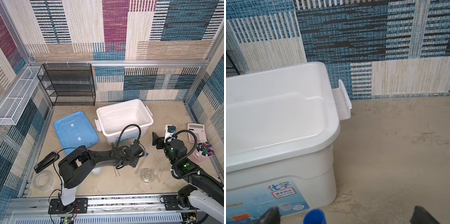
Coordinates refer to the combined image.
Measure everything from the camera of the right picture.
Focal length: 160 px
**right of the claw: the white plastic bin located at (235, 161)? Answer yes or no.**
no

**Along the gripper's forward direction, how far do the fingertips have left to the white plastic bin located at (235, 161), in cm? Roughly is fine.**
6 cm

